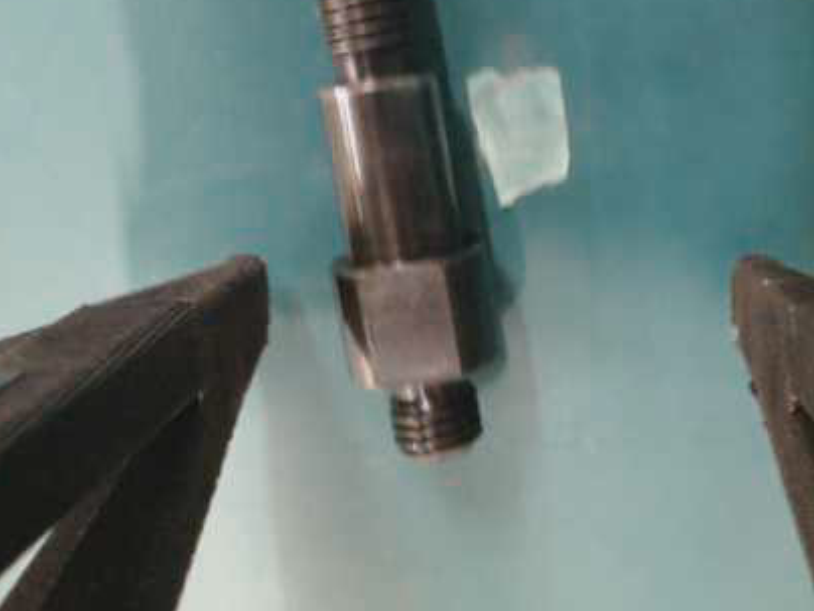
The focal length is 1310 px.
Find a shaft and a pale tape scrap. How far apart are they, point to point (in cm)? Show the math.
Shaft: at (395, 198), depth ≈ 14.4 cm
Pale tape scrap: at (520, 134), depth ≈ 15.3 cm
Difference across the image ≈ 1.6 cm
Depth difference = 15.3 − 14.4 = 0.9 cm
Total distance = √(difference across the image² + depth difference²) = √(1.6² + 0.9²) = 1.8 cm
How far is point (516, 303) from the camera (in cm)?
16.0
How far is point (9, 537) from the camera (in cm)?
8.8
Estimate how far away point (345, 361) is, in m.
0.16
